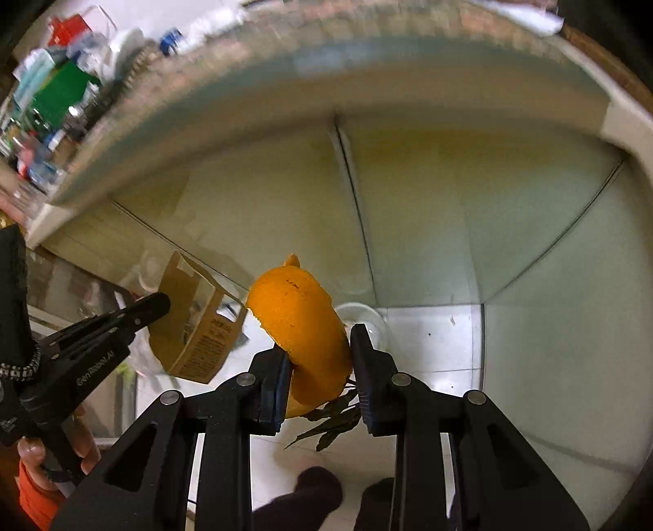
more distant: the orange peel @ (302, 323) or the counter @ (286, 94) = the counter
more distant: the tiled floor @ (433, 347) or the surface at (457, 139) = the tiled floor @ (433, 347)
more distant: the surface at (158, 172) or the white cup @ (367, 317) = the white cup @ (367, 317)
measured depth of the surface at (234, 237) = 36 centimeters
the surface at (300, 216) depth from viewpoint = 30 centimeters
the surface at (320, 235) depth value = 34 centimeters
